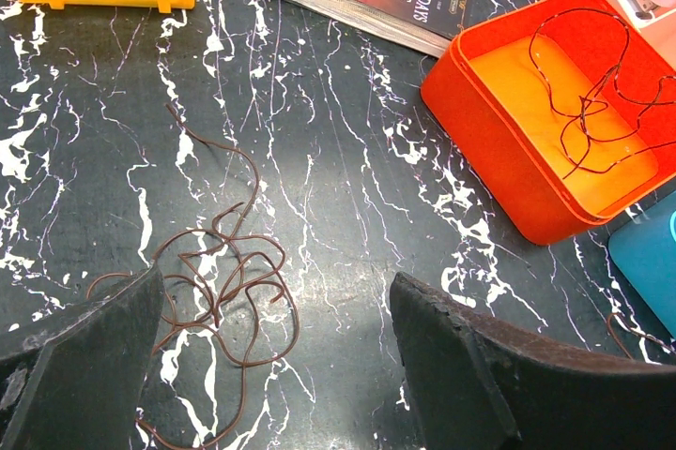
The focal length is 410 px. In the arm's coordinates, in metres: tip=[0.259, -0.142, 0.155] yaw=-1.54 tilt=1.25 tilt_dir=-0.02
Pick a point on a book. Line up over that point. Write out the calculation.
Book: pixel (418, 23)
Spot straight below the gripper: (243, 327)
Gap right in the picture ≈ 0.151 m
Gap up in the picture ≈ 0.280 m
Picture right, in the arm's axes = (cos(yaw), sin(yaw)) = (cos(-1.54), sin(-1.54)) = (0.031, -1.000)
Picture up, in the arm's axes = (-sin(yaw), cos(yaw)) = (1.000, 0.031)
Move = gap right · picture right + gap up · picture up = 0.151 · (0.031, -1.000) + 0.280 · (1.000, 0.031) = (0.285, -0.142) m
New position = tip + move = (0.259, -0.142) + (0.285, -0.142) = (0.544, -0.284) m
Distance to move = √(0.285² + (-0.142)²) = 0.318 m
Lined up before moving (within 0.02 m)? 0.318 ≥ 0.02, so no
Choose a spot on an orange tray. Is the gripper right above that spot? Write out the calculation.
Orange tray: pixel (482, 89)
Spot straight below the gripper: (243, 327)
Gap right in the picture ≈ 0.172 m
Gap up in the picture ≈ 0.177 m
Picture right, in the arm's axes = (cos(yaw), sin(yaw)) = (cos(-1.54), sin(-1.54)) = (0.031, -1.000)
Picture up, in the arm's axes = (-sin(yaw), cos(yaw)) = (1.000, 0.031)
Move = gap right · picture right + gap up · picture up = 0.172 · (0.031, -1.000) + 0.177 · (1.000, 0.031) = (0.182, -0.167) m
New position = tip + move = (0.259, -0.142) + (0.182, -0.167) = (0.441, -0.309) m
Distance to move = √(0.182² + (-0.167)²) = 0.247 m
Lined up (within 0.02 m)? 0.247 ≥ 0.02, so no
